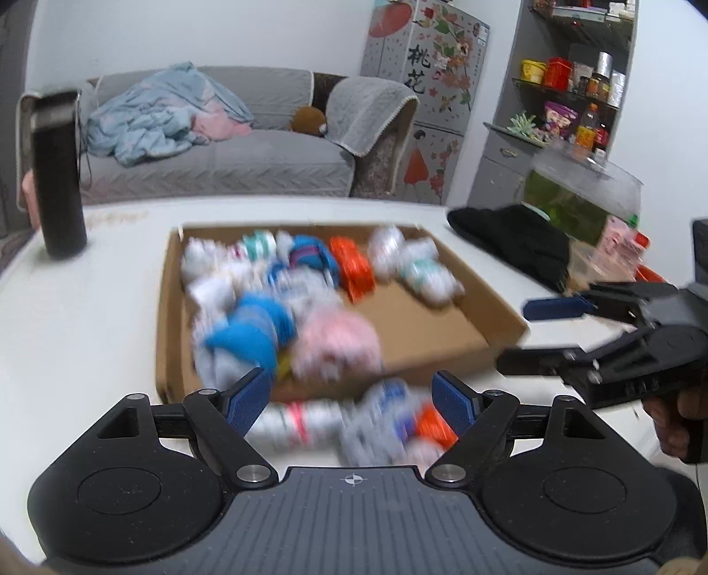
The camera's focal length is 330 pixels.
**What distance separates the point at (x=354, y=45) from the camera (centimeters)?**
142.0 centimeters.

**Tell me the distance between the point at (x=205, y=231) and the point at (x=481, y=505). In centimeters, please.**
35.7 centimeters.

**Which is further into the scene, the point at (x=471, y=46) or the point at (x=213, y=445)?**
The point at (x=471, y=46).

**The point at (x=193, y=183) or the point at (x=481, y=505): which one is farther away from the camera?**
The point at (x=193, y=183).

